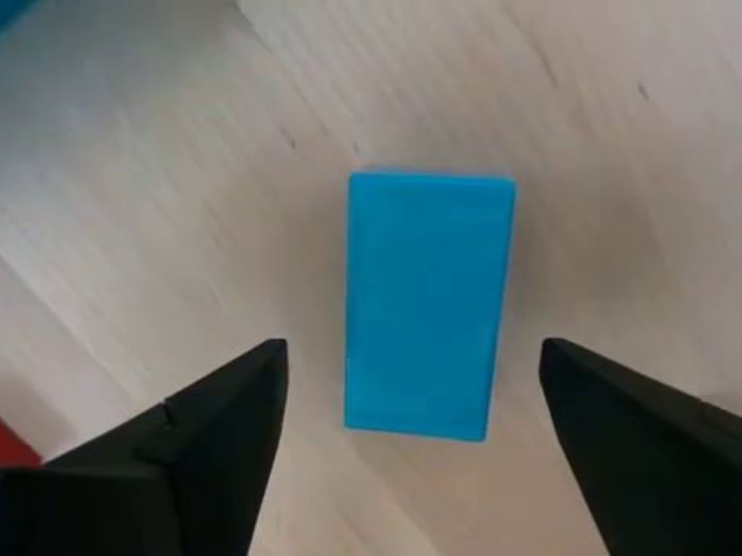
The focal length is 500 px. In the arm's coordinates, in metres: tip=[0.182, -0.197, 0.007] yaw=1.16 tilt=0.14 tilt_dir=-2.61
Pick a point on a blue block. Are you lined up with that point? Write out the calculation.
Blue block: pixel (427, 301)
Where the gripper would land: (423, 358)
Error right in the picture ≈ 0.001 m
Error up in the picture ≈ 0.013 m
Picture right, in the arm's axes = (cos(yaw), sin(yaw)) = (cos(1.16), sin(1.16)) = (0.399, 0.917)
Picture up, in the arm's axes = (-sin(yaw), cos(yaw)) = (-0.917, 0.399)
Move = error right × picture right + error up × picture up = 0.001 × (0.399, 0.917) + 0.013 × (-0.917, 0.399) = (-0.012, 0.006) m
Target = tip + move = (0.182, -0.197) + (-0.012, 0.006) = (0.170, -0.191) m
Distance to move = √((-0.012)² + 0.006²) = 0.013 m
Lined up (within 0.02 m)? 0.013 < 0.02, so yes
